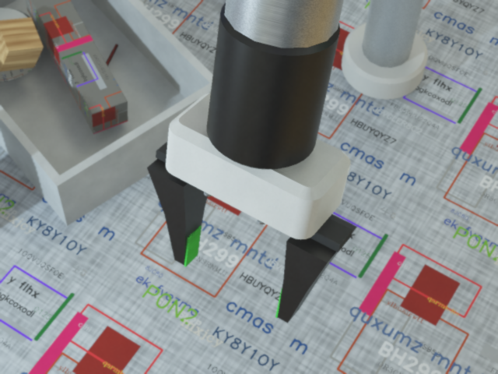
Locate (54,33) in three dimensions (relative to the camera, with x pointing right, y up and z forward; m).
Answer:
(-0.210, 0.164, 1.064)

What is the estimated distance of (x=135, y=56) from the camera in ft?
3.68

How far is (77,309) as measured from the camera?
95.3 cm

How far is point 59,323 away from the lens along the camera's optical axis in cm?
94.5

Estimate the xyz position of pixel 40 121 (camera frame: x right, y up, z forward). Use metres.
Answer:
(-0.226, 0.070, 1.068)

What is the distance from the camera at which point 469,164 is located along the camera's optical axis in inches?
41.60

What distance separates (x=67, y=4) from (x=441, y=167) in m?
0.44

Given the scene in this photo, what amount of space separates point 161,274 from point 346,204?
20.6 cm

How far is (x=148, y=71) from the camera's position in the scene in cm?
111.0

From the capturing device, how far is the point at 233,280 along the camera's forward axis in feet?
3.20

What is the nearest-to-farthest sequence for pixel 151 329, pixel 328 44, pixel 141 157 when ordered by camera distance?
pixel 328 44 → pixel 151 329 → pixel 141 157

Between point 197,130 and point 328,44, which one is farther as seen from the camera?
point 197,130

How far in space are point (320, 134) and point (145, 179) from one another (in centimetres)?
19.6

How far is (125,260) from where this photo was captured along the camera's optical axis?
3.226 ft

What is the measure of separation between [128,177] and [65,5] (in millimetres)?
215

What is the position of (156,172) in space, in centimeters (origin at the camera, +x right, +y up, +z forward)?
(-5.2, 0.8, 54.9)

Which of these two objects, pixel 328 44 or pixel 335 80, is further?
pixel 335 80

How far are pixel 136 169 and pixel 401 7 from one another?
31.5 centimetres

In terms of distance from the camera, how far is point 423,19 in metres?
1.17

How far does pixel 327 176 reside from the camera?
50.0 cm

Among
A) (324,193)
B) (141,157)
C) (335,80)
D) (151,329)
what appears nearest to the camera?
(324,193)

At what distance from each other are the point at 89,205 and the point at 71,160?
0.07 m

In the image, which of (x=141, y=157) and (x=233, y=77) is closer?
(x=233, y=77)
